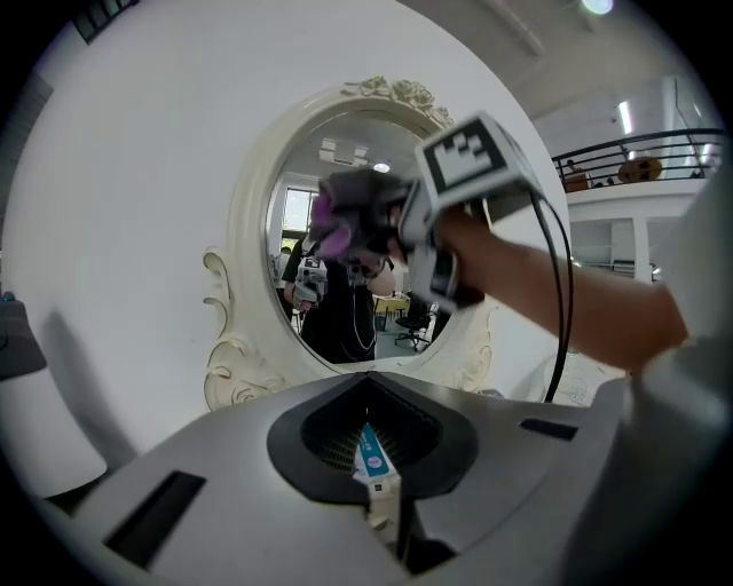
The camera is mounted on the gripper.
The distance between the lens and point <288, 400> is 7.1 centimeters.
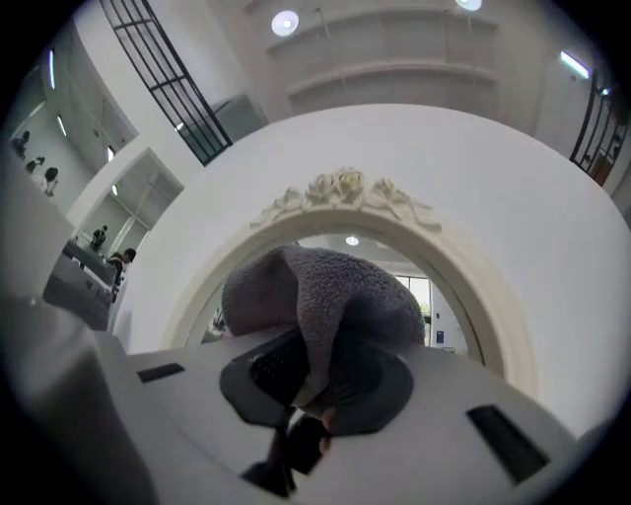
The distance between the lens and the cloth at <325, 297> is 8.4 centimeters.
